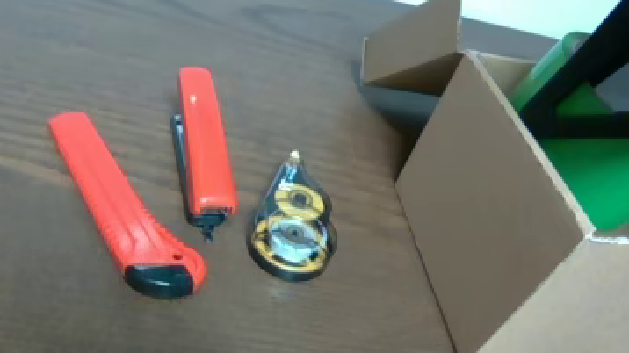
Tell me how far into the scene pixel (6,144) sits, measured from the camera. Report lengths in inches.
11.9

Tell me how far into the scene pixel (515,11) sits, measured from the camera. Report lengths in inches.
25.7

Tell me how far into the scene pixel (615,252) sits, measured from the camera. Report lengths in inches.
9.3

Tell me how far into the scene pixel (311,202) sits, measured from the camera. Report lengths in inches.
12.9

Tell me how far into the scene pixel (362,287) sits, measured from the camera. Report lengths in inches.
12.1

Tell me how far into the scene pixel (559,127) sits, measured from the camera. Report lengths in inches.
11.1

